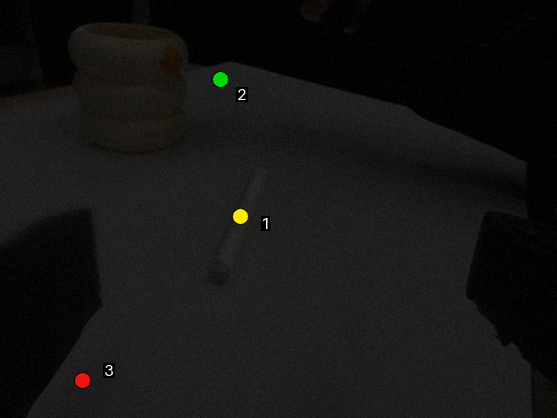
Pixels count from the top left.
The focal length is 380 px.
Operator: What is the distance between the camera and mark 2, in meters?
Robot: It's about 0.613 m away.
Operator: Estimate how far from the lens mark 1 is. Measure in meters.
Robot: Around 0.265 m.
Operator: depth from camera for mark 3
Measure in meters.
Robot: Its depth is about 0.157 m.
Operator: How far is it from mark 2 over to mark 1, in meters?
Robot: Straight line: 0.417 m.
